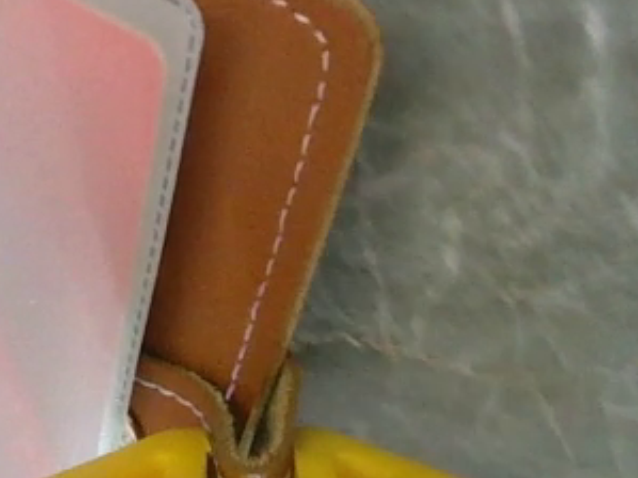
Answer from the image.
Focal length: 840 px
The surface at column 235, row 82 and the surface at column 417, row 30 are 2 centimetres apart.
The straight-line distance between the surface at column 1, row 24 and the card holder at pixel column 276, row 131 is 3 centimetres.
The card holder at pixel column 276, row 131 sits 8 centimetres from the camera.
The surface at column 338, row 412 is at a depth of 11 centimetres.
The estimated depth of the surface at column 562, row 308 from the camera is 9 centimetres.
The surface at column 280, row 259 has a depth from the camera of 8 centimetres.
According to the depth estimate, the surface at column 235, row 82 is 8 centimetres from the camera.
